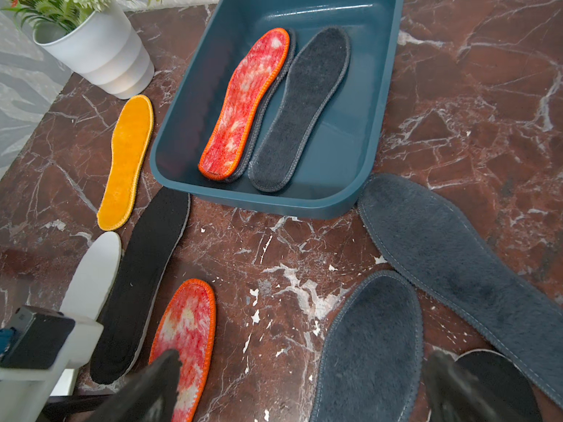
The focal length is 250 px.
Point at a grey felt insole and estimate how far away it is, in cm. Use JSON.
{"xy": [299, 109], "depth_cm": 32.3}
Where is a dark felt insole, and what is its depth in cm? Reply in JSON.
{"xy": [372, 352], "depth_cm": 21.9}
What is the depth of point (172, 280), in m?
0.303
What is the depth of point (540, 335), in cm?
19.4
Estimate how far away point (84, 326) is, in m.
0.180
